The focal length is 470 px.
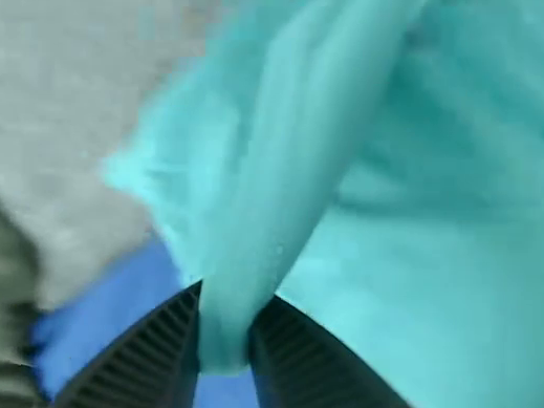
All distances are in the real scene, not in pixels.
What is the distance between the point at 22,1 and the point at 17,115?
6.2 centimetres

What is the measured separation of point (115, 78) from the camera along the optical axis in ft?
0.83

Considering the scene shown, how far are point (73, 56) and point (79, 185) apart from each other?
7.0cm

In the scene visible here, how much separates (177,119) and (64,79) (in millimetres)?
78

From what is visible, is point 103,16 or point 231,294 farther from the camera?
point 103,16

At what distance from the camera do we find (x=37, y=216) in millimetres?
273

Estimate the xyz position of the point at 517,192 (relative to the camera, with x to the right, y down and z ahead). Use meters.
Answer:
(0.106, -0.005, 0.209)

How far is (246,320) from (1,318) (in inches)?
7.84

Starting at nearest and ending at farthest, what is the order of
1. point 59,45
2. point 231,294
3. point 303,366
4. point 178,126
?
point 303,366 → point 231,294 → point 178,126 → point 59,45

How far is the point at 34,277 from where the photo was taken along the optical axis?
0.27m

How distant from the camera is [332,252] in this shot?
22.7cm

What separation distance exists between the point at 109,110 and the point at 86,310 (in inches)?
4.36

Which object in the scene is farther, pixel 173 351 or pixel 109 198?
pixel 109 198

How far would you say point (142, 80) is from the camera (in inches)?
9.87

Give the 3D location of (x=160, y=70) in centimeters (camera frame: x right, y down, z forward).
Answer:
(-5.8, -7.0, 24.8)

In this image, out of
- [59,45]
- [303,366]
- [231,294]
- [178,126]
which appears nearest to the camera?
[303,366]

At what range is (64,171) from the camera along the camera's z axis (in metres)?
0.27

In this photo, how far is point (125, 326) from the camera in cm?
25.7

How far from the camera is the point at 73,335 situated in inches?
10.33

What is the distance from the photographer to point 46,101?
0.26 meters

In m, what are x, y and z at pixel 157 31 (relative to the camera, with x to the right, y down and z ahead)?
(-0.059, -0.089, 0.245)

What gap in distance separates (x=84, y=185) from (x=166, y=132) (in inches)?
2.62

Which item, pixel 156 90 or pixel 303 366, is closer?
pixel 303 366
